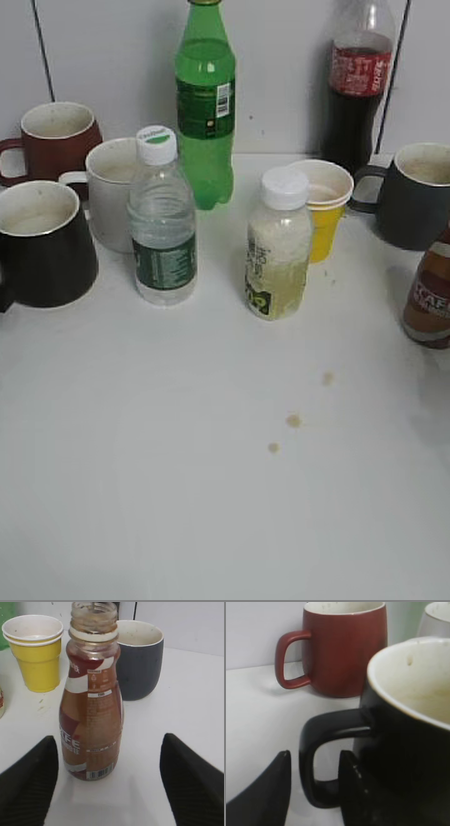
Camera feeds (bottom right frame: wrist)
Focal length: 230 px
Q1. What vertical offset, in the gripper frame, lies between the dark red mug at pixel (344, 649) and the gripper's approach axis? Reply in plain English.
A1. Move 0.05 m up.

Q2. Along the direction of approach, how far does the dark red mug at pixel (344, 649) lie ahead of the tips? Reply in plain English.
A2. Around 0.11 m to go.

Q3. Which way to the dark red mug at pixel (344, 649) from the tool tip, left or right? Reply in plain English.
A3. Right, as far as I can tell.

